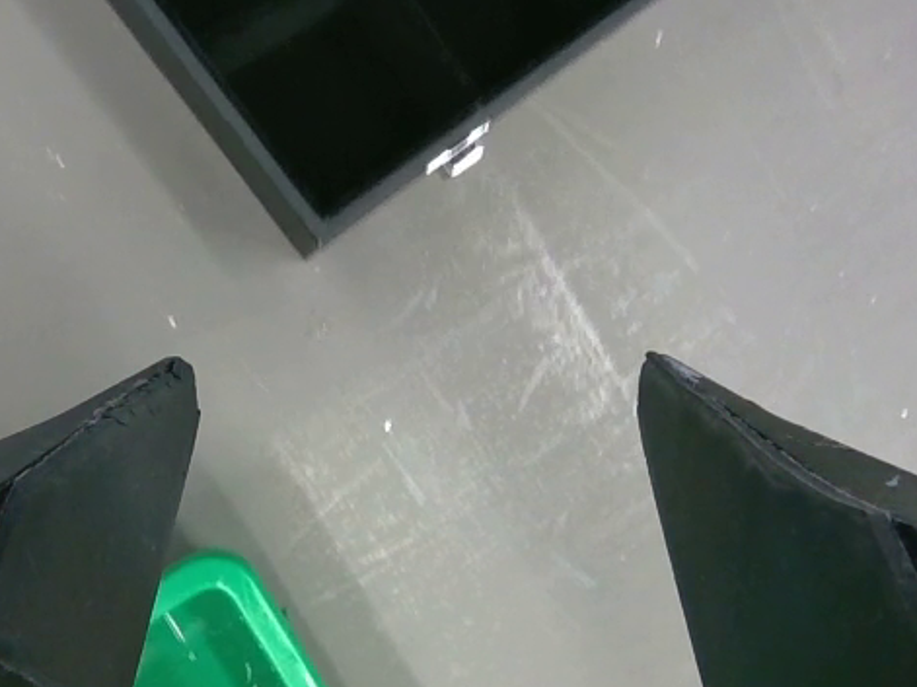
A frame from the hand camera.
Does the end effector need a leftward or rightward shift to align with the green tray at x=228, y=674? Left
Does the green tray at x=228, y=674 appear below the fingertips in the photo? Yes
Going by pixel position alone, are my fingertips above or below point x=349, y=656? Above
